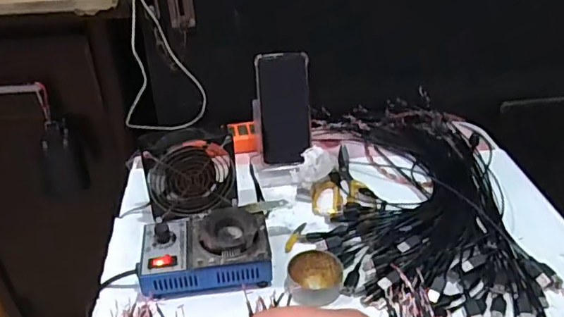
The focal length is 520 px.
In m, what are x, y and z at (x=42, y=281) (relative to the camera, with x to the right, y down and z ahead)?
(-0.492, 0.253, 1.078)

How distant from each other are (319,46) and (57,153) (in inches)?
18.03

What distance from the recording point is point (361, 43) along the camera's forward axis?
85.5 centimetres

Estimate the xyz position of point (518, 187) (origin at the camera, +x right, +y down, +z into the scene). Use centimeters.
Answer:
(34.1, 4.1, 75.7)

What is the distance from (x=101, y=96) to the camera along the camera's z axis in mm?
839

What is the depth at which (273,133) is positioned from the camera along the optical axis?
786 mm

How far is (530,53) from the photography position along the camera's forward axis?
0.85m

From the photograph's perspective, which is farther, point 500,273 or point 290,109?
point 290,109

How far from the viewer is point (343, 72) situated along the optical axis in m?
0.87

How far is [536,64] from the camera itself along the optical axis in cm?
86.0

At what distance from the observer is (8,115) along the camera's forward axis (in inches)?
35.06

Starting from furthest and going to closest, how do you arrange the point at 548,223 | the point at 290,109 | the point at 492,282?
the point at 290,109, the point at 548,223, the point at 492,282

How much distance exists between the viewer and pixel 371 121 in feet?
2.94

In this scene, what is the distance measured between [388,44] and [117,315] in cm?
58.7

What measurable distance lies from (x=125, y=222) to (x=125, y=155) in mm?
214

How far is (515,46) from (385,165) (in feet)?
0.96

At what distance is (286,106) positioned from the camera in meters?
0.78

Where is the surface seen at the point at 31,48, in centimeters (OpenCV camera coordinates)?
(-36.5, -16.0, 76.3)

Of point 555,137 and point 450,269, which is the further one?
point 555,137

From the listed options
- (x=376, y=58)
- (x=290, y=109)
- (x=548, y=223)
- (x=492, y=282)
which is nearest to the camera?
(x=492, y=282)

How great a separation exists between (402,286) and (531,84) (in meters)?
0.50

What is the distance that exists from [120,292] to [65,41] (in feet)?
1.28

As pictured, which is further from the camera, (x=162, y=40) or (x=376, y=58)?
(x=376, y=58)
